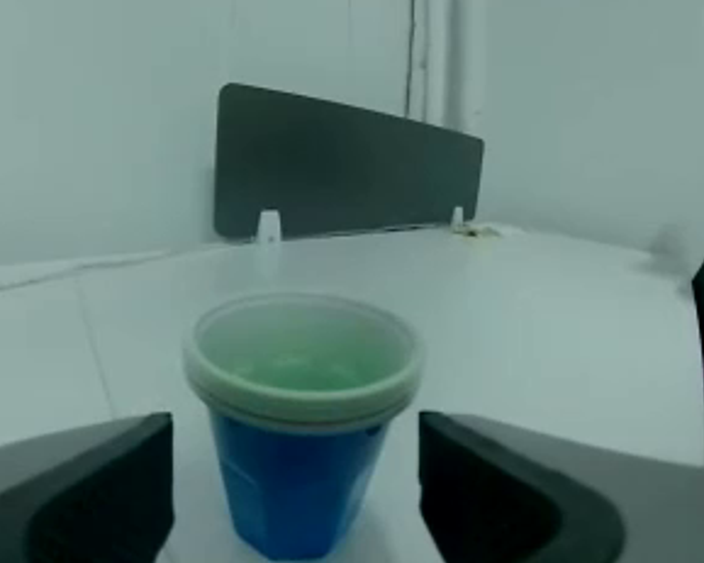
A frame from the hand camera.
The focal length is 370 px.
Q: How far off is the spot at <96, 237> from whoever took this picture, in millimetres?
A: Roughly 497mm.
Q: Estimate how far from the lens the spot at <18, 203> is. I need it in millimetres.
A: The depth is 399mm.
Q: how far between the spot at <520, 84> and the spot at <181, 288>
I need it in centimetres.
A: Roughly 113.0cm in a straight line.
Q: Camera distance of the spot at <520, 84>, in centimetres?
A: Estimated at 100.5cm.
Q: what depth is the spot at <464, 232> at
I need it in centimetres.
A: That's 89.0cm.
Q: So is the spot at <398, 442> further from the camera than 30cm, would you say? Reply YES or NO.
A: NO.
